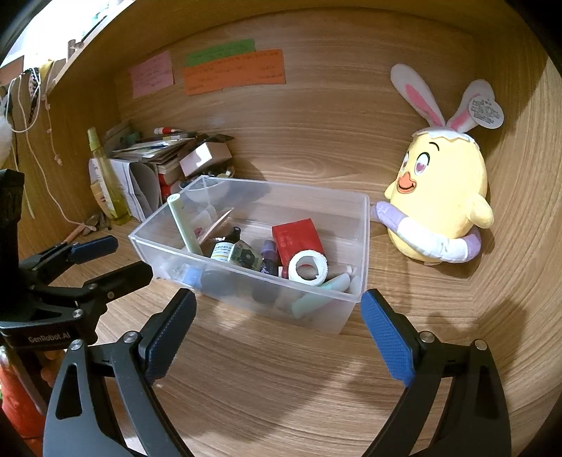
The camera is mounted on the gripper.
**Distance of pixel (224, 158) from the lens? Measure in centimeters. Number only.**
38.1

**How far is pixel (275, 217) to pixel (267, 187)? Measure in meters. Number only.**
0.050

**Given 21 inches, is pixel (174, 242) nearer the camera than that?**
yep

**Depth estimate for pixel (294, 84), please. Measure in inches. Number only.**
11.4

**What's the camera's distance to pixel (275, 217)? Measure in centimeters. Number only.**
32.8

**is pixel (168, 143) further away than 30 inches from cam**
nope

